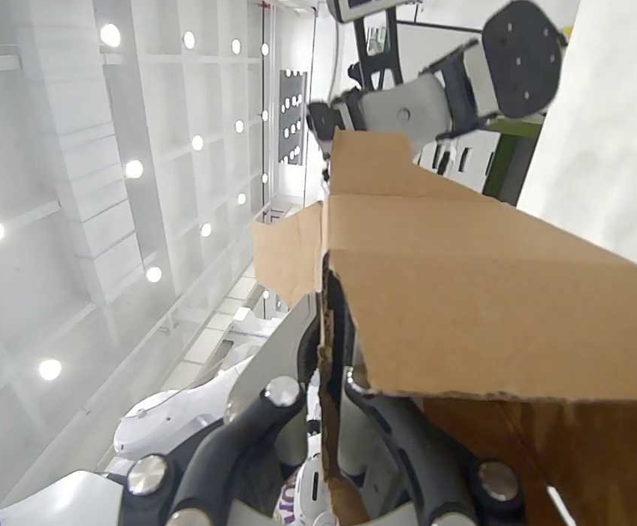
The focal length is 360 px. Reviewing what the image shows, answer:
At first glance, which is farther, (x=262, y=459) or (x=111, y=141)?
(x=111, y=141)

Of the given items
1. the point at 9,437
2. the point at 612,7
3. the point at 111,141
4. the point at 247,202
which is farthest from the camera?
the point at 247,202

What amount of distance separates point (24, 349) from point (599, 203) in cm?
490.4

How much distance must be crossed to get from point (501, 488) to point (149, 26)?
5593 mm

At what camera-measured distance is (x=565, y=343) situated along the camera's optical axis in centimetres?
6.3

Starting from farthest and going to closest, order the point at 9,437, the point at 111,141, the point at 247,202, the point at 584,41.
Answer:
the point at 247,202, the point at 111,141, the point at 9,437, the point at 584,41

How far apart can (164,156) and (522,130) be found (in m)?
4.924

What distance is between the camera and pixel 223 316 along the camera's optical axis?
5.924 m

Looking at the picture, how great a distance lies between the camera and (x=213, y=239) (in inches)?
239.24

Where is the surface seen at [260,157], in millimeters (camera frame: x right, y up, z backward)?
(-1062, 1987, -6743)

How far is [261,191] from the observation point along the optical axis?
692.5 centimetres

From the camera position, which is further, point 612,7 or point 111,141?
point 111,141

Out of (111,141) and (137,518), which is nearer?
(137,518)

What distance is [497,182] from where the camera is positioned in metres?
0.902

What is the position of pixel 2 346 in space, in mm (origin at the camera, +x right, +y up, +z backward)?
(-3122, -802, -3473)

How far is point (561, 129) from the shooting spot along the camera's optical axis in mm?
396

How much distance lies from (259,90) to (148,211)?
3.092 meters

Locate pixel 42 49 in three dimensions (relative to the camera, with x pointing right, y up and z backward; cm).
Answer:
(-267.0, 207.7, -348.5)

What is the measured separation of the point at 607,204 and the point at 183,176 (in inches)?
217.73

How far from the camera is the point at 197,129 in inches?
210.41

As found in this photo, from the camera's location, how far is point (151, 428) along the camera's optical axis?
0.492 metres

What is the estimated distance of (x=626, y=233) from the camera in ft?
0.897

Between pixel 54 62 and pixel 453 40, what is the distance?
409.8 cm
